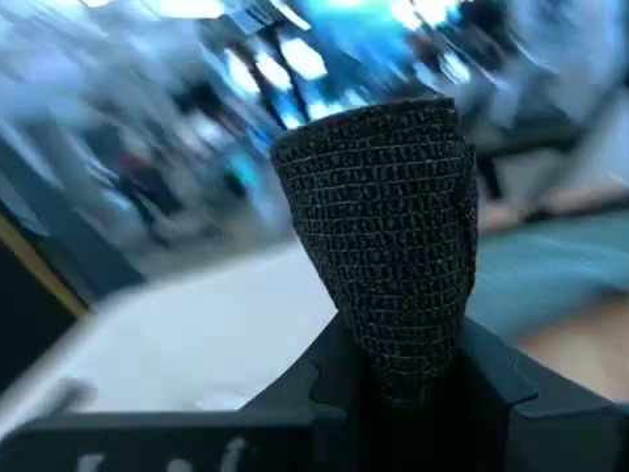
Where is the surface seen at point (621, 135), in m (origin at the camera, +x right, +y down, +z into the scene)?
(0.450, -0.147, 0.579)

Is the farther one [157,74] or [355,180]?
[157,74]

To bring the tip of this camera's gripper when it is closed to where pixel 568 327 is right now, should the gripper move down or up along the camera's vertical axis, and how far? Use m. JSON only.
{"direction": "down", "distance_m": 0.089}

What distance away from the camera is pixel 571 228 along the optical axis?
22.24 inches

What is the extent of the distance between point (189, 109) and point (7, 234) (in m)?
2.299

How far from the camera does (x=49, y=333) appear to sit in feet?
4.162

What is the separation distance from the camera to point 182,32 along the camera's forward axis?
3.091m

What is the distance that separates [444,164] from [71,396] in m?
0.484

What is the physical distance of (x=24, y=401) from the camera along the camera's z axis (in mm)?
406

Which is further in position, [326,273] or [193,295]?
[193,295]

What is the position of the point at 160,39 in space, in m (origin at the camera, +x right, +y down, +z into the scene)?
(-1.093, -1.403, 3.146)

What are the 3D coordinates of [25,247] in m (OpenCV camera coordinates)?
(-0.794, 0.031, 1.240)

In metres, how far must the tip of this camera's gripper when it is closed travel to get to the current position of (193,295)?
0.426

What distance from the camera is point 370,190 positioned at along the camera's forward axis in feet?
0.241

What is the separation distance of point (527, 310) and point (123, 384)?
0.474 metres

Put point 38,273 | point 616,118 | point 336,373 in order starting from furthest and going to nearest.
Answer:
1. point 38,273
2. point 616,118
3. point 336,373

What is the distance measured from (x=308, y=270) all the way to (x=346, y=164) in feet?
1.266

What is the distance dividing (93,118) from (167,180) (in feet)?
2.314

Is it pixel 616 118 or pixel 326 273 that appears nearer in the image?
pixel 326 273

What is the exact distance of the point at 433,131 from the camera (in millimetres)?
73

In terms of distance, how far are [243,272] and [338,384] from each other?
42.1 centimetres

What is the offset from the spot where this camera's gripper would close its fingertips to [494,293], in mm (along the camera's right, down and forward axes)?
(202, 50, 395)

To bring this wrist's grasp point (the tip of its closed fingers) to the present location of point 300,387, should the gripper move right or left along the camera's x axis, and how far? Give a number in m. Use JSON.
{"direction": "left", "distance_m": 0.022}

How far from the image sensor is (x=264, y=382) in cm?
53.7

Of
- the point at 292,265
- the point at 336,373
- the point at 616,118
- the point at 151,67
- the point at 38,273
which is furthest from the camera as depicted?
the point at 151,67

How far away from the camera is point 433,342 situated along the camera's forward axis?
75 mm

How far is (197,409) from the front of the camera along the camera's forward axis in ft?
1.862
